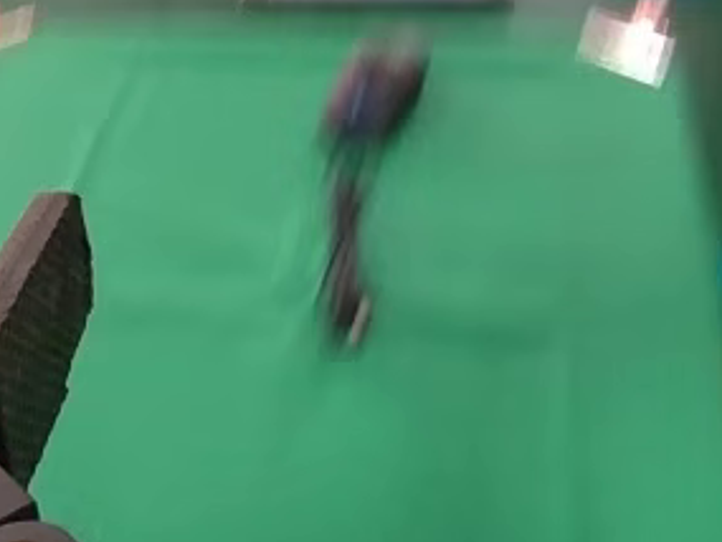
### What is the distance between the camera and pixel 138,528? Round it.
0.56 m

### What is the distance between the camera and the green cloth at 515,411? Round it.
0.59 m

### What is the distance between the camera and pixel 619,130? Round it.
0.71 m

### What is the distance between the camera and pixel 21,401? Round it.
0.13 m

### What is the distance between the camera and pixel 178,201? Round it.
0.69 m

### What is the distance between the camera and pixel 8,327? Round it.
0.13 m

